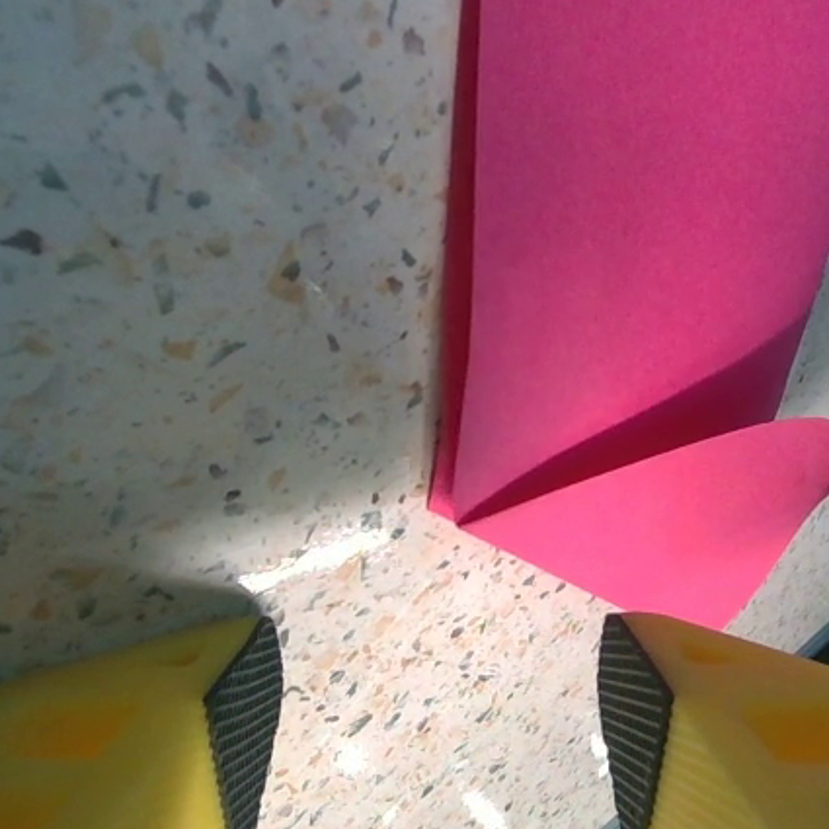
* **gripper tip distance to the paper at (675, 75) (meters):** 0.077
